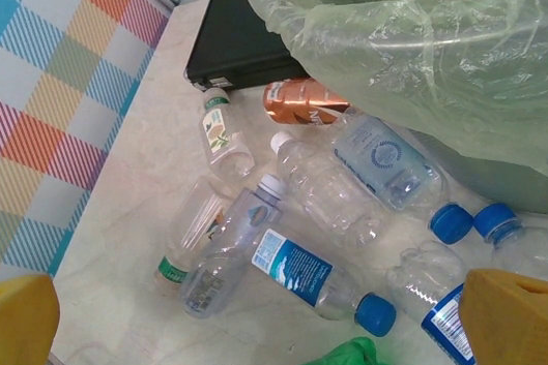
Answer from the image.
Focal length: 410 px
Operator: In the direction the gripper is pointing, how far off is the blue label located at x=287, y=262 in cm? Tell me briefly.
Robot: 23.4 cm from the fingertips.
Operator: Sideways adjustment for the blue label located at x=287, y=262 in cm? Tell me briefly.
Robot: About 3.3 cm right.
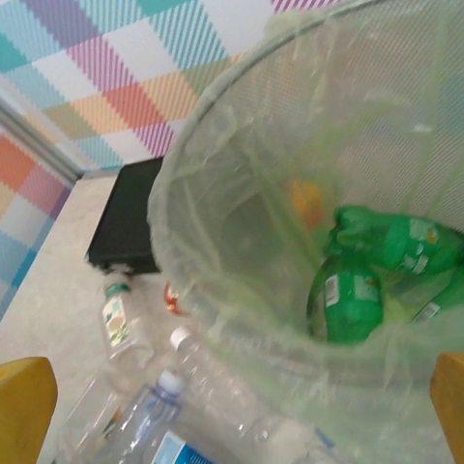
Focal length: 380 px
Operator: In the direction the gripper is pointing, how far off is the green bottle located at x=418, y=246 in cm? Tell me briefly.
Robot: 26.6 cm from the fingertips.
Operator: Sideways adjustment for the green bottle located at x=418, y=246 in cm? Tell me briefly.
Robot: About 17.9 cm right.
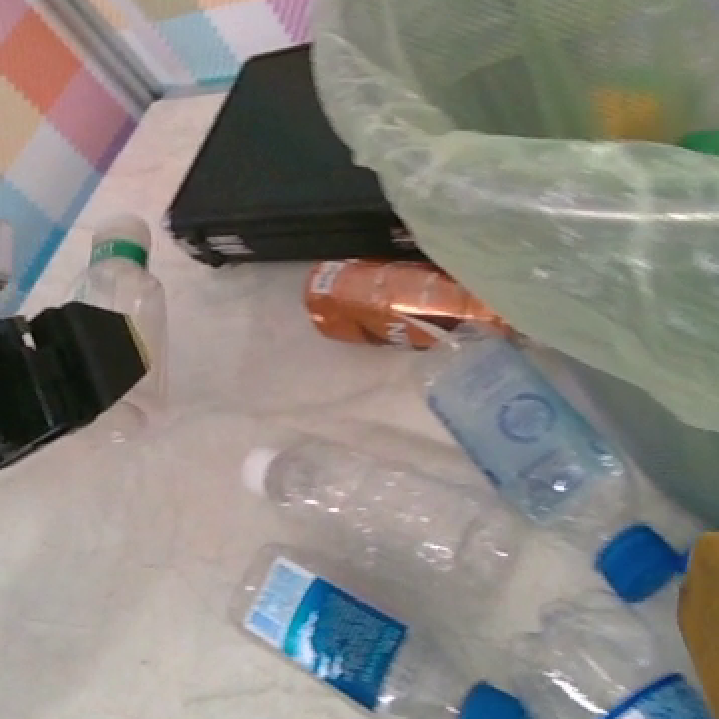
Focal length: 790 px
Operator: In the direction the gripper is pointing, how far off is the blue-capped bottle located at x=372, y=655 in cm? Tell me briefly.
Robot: 18.3 cm from the fingertips.
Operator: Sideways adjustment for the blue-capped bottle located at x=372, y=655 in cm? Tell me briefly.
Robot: About 4.2 cm right.
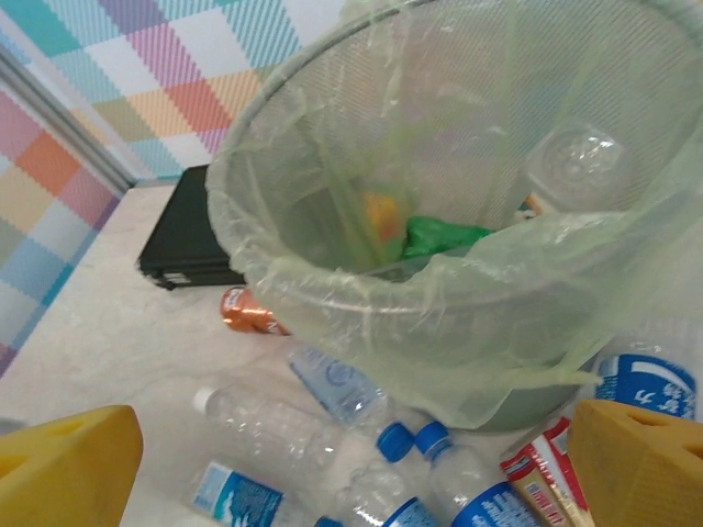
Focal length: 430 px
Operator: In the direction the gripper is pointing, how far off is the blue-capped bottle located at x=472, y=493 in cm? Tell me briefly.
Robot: 14.4 cm from the fingertips.
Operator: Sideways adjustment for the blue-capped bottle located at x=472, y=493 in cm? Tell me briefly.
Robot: About 9.2 cm right.
